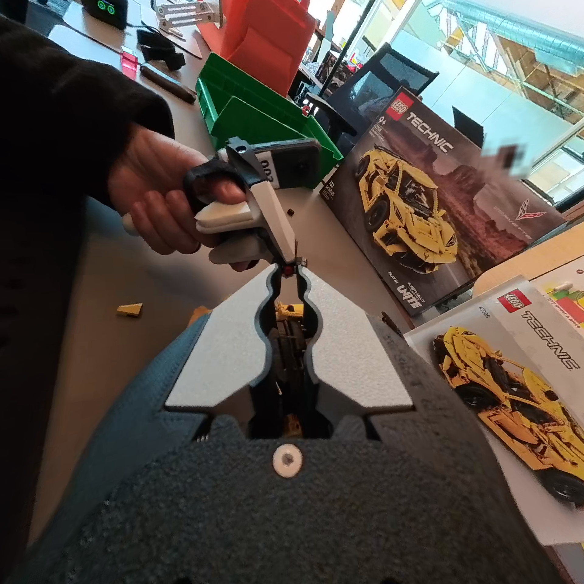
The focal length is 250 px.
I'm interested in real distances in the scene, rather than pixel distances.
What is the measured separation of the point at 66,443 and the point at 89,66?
27.7cm

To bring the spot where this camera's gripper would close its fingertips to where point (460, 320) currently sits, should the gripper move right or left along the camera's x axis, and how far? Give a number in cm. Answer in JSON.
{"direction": "right", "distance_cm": 24.9}

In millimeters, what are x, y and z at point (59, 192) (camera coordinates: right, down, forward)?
(-227, -97, 239)

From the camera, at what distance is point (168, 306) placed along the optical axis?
0.787 ft

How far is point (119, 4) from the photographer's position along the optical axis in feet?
1.786

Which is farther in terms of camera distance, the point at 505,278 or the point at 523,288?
the point at 505,278

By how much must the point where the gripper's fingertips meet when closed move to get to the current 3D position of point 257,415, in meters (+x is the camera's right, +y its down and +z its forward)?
(-0.025, 0.108, 0.032)

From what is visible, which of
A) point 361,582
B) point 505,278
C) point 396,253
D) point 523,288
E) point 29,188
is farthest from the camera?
point 396,253

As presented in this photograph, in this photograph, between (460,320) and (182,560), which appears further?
(460,320)

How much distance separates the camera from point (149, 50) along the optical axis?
53.9cm

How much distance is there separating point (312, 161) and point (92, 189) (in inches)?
8.33

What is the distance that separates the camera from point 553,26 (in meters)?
2.908

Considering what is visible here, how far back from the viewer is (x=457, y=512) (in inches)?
1.69

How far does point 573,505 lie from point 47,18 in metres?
3.194

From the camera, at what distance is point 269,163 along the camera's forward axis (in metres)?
0.255

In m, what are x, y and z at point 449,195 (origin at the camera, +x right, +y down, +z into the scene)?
(0.283, -0.174, 0.440)

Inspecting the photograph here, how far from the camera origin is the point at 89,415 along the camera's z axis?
164 millimetres

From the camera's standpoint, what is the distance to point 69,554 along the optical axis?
0.127ft

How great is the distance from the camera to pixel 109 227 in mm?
258

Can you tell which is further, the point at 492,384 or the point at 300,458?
the point at 492,384

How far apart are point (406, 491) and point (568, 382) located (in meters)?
0.385

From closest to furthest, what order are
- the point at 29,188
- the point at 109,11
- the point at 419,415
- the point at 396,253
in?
the point at 419,415 → the point at 29,188 → the point at 396,253 → the point at 109,11

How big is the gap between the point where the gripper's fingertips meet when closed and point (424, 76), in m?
1.297

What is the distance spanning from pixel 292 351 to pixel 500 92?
514.8 centimetres

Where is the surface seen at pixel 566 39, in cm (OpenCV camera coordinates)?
(326.0, -299.3, 291.0)

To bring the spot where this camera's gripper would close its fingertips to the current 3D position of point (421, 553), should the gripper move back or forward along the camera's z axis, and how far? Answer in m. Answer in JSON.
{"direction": "back", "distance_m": 0.114}

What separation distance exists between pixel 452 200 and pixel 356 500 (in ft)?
1.705
